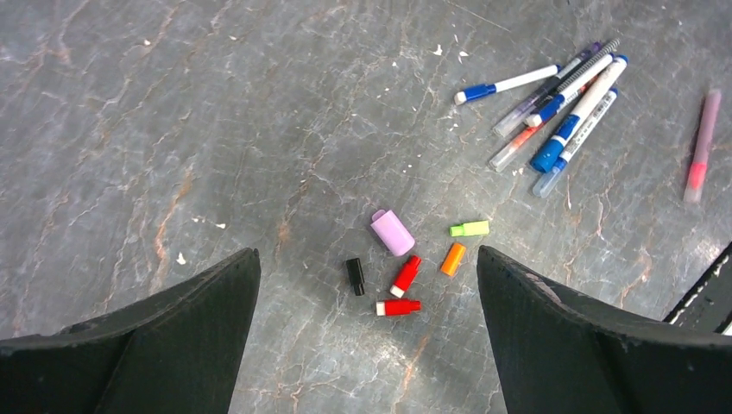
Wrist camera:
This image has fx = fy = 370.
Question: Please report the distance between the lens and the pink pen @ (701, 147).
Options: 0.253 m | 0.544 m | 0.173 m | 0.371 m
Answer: 0.371 m

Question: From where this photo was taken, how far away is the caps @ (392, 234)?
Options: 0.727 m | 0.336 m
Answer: 0.336 m

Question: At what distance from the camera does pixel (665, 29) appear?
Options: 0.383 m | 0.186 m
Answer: 0.383 m

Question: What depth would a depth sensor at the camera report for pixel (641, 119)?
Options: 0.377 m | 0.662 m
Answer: 0.377 m

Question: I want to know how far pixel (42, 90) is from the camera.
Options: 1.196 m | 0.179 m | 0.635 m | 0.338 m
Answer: 0.338 m

